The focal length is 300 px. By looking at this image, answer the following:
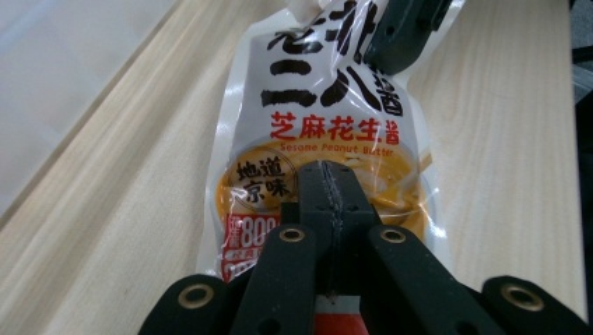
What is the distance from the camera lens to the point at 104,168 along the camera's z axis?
118 millimetres

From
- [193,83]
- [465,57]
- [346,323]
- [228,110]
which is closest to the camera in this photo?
[346,323]

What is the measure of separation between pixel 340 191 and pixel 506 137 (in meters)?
0.12

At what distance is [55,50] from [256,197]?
0.250 ft

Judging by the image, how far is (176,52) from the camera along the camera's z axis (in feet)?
0.47

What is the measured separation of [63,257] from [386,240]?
0.356ft

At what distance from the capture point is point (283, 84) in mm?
96

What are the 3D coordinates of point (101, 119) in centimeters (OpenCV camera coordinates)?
(-8.2, -2.0, 12.6)

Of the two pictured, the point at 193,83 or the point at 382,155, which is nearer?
the point at 382,155

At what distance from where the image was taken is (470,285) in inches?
4.72

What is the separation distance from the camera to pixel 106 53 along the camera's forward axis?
11.6cm

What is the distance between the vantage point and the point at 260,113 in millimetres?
95

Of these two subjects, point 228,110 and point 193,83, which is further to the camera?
point 193,83

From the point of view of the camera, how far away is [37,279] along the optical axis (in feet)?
0.33

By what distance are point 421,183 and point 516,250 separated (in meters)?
0.07

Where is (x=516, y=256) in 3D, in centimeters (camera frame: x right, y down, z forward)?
(9.3, 3.8, 12.8)

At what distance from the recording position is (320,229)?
74 mm
